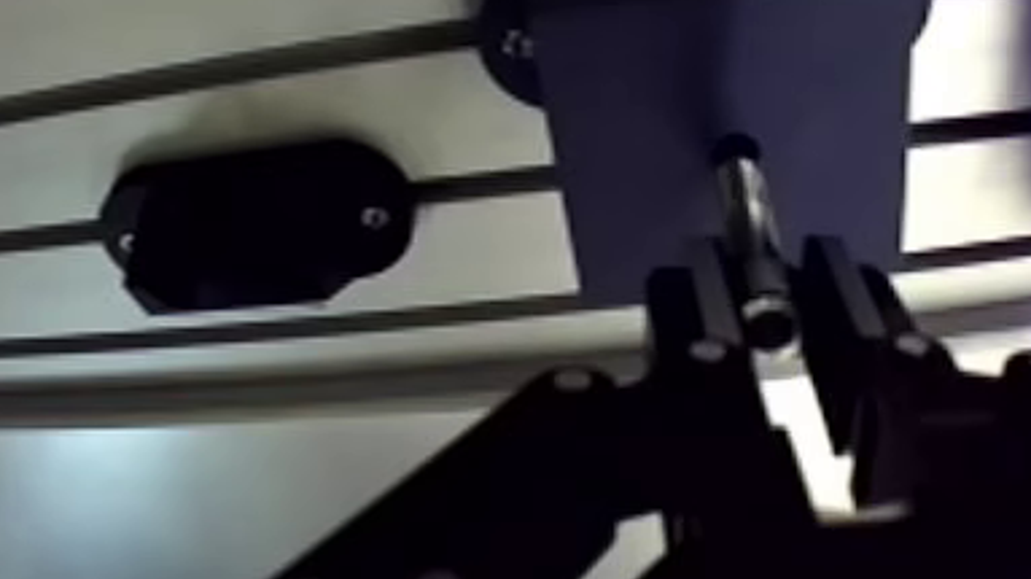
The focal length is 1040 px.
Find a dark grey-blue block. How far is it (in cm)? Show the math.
Position in the image: (725, 65)
Endpoints: (532, 102), (912, 58)
Apparent size = sqrt((912 - 532)**2 + (102 - 58)**2) = 383 px
True size ~ 7.6 cm
Depth = focal length * true size / apparent size = 1040 * 7.6 / 383 = 20.6 cm
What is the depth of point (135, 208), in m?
0.297
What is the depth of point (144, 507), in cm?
38.6
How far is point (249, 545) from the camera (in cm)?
39.9
